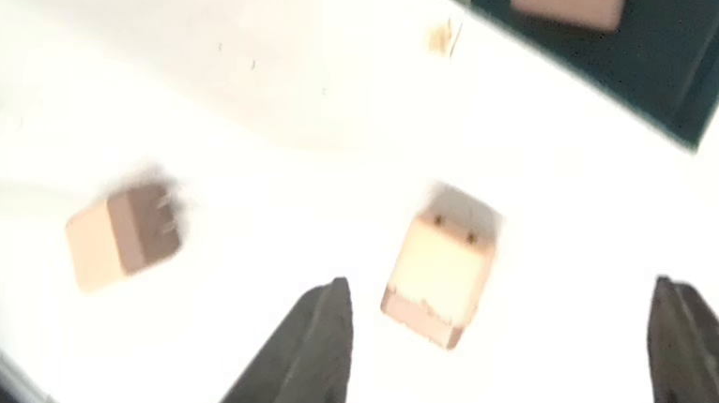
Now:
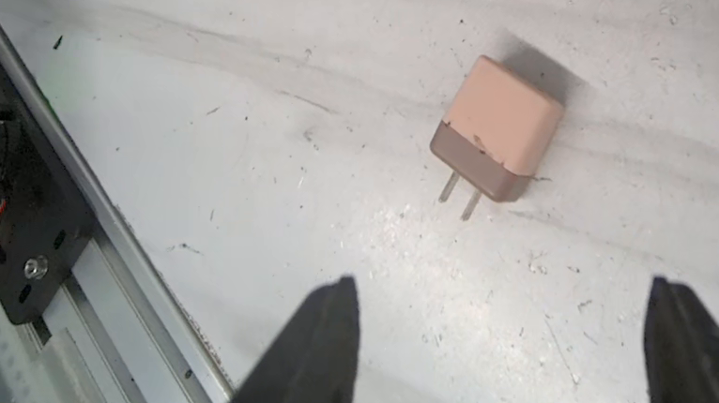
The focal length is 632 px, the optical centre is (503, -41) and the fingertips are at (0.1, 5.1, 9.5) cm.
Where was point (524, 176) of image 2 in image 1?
[465, 325]
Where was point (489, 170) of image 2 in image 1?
[438, 328]
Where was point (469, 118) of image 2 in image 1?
[414, 283]
